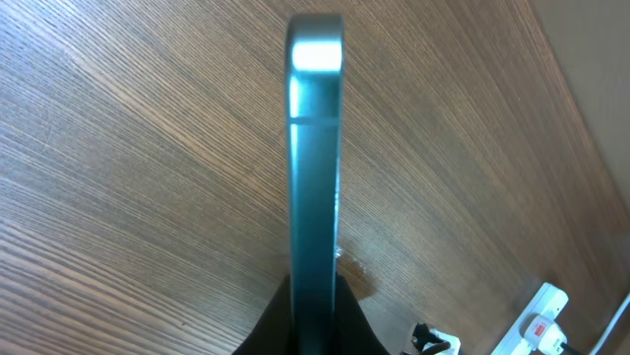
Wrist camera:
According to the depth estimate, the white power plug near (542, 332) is 0.498 m from the camera.
